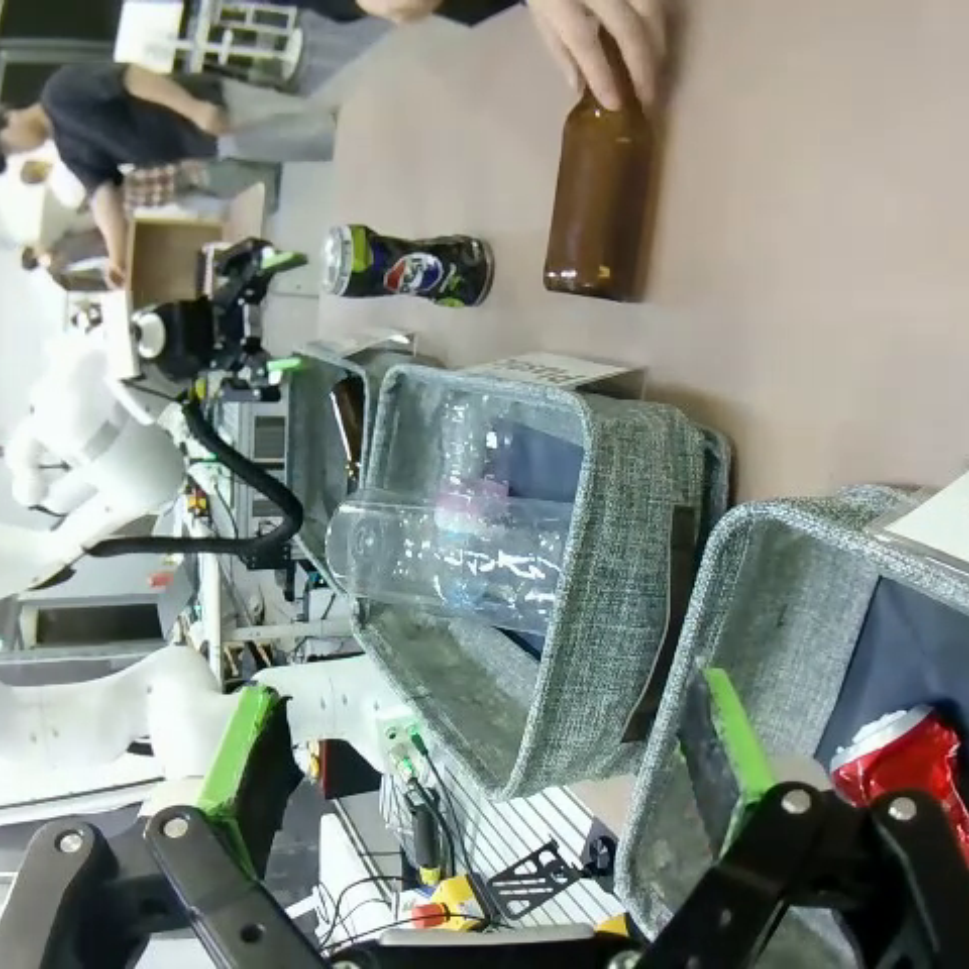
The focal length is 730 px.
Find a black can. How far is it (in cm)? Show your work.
Location: (449, 271)
Opposite edges: (326, 257), (492, 274)
Size in the image = sqrt((492 - 326)^2 + (274 - 257)^2) = 167 px
Real size ≈ 13.6 cm
Depth = focal length * real size / size in the image = 730 * 13.6 / 167 = 59.4 cm
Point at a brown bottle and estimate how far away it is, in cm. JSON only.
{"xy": [600, 196], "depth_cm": 40.1}
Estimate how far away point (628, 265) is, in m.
0.418
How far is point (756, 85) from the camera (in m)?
0.331
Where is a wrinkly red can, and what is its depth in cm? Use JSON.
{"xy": [905, 747], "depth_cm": 23.9}
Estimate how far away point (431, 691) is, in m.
0.491
